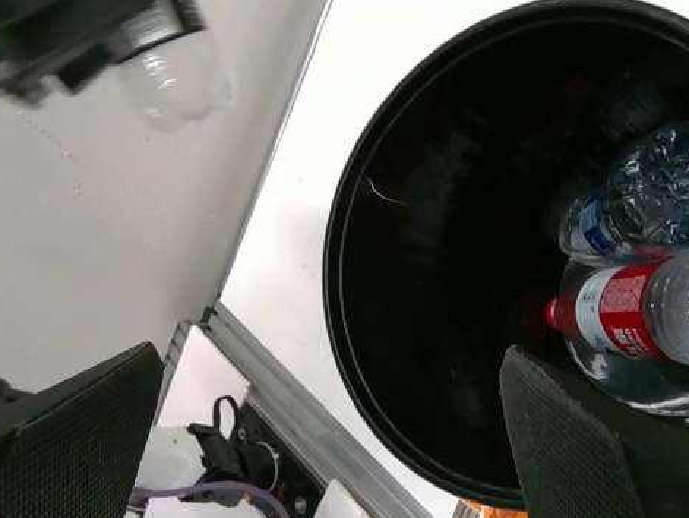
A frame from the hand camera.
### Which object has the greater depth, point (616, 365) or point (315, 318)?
point (315, 318)

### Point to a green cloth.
no green cloth visible

